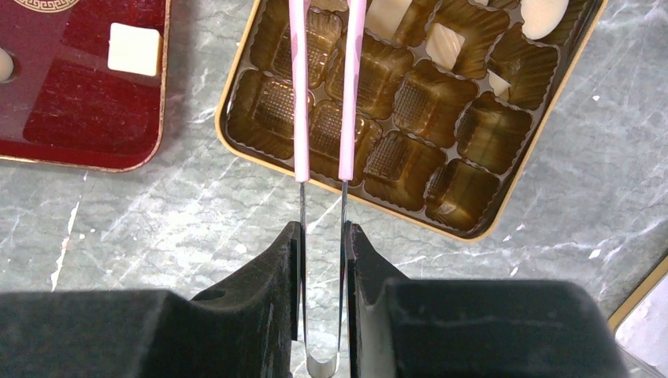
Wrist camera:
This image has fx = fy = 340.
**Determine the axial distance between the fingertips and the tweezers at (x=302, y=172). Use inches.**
About 0.5 in.

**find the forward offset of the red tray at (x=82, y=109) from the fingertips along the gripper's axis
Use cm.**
Something like 10.1 cm.

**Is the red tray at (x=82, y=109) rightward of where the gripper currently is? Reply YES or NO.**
NO

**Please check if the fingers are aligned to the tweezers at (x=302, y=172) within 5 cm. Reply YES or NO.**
YES

